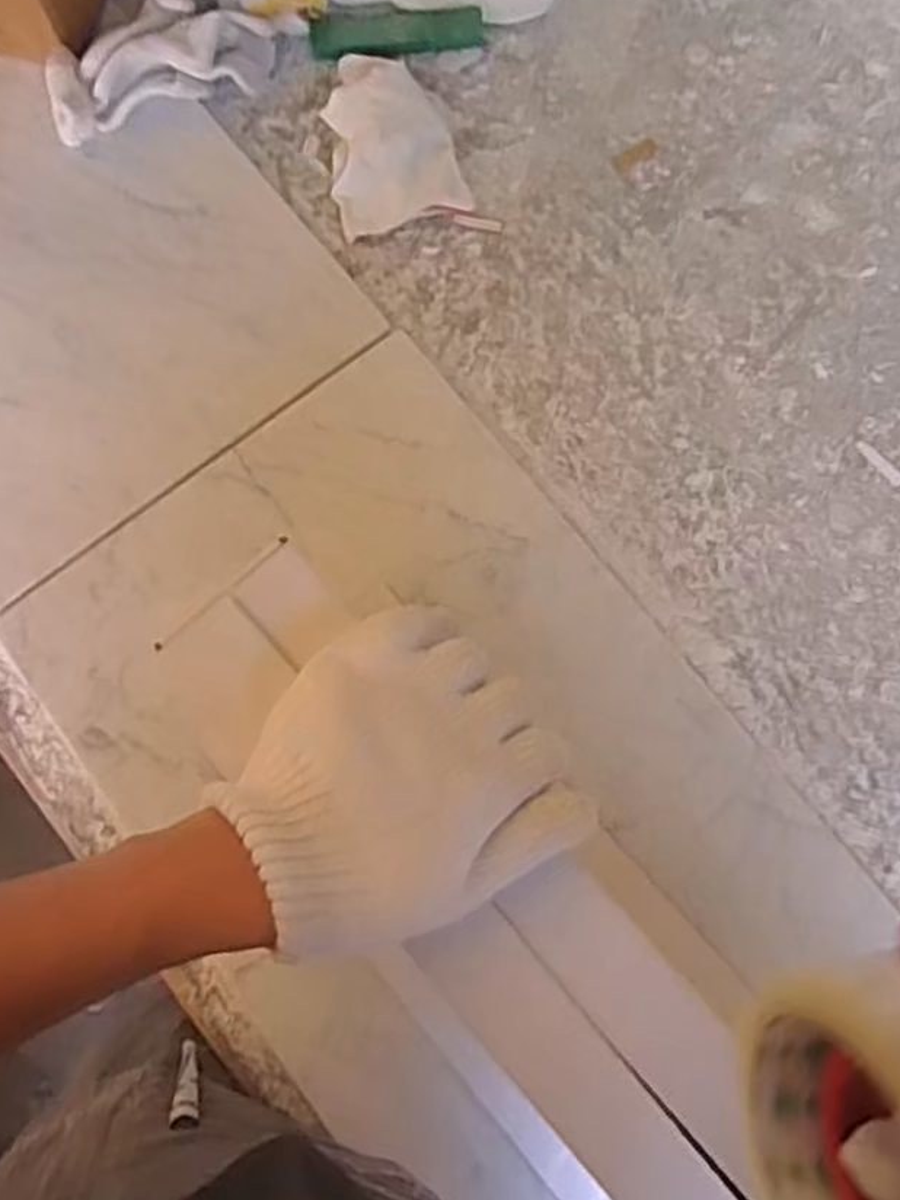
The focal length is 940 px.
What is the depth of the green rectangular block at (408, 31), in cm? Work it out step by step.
Edges: (308, 37), (485, 27)
Actual size ~ 11.7 cm
Apparent size = sqrt((485 - 308)**2 + (37 - 27)**2) = 177 px
Depth = focal length * actual size / apparent size = 940 * 11.7 / 177 = 62.1 cm
